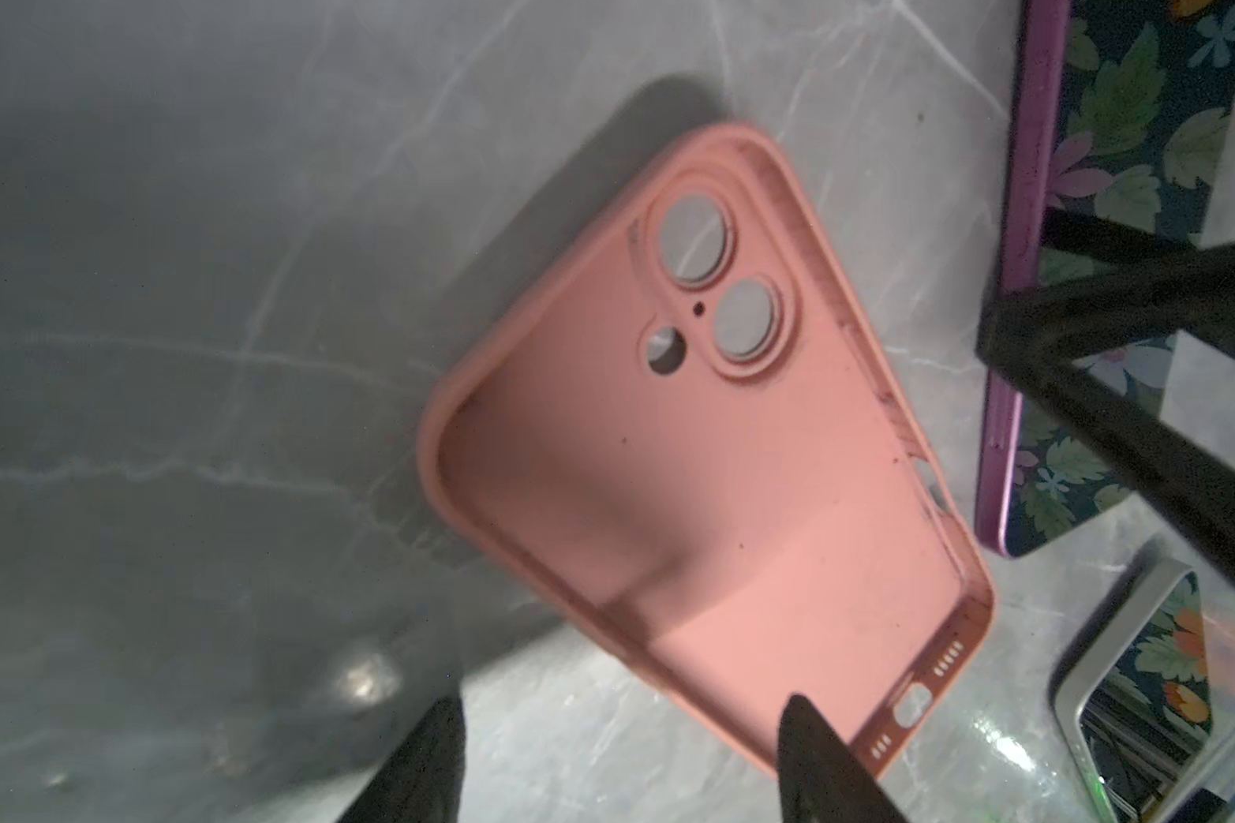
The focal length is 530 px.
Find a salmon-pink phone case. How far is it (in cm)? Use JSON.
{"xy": [711, 503], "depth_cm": 10.6}
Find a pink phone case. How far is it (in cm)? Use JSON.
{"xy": [1042, 89], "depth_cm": 10.8}
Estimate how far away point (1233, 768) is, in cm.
29.8
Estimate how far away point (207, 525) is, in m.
0.074
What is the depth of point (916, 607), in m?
0.143
